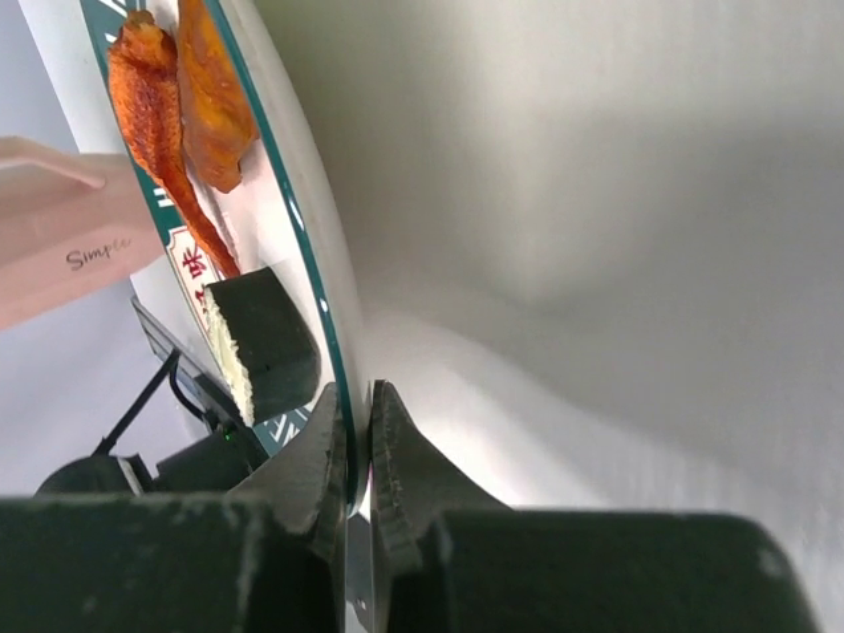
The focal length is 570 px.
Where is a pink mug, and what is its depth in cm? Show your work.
Position in the image: (41, 228)
Opposite edges: (4, 138), (72, 300)
Apparent span = sqrt((72 - 4)^2 + (300 - 138)^2) = 176 px
Actual span ≈ 9.1 cm
Depth = focal length * actual span / apparent span = 570 * 9.1 / 176 = 29.5 cm
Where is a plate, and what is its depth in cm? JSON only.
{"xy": [299, 215], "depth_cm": 9.9}
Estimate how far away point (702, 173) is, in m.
0.081
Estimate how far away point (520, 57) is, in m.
0.097
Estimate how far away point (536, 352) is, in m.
0.125
